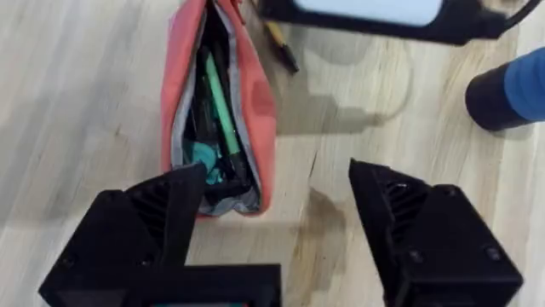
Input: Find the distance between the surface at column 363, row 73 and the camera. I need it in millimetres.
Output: 371 millimetres.
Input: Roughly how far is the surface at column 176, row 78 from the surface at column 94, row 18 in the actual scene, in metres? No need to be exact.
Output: 0.16 metres.
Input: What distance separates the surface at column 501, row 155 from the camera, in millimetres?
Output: 384 millimetres.
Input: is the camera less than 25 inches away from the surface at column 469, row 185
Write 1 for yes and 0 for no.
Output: 1
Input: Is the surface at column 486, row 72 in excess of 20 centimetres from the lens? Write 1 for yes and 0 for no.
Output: 1
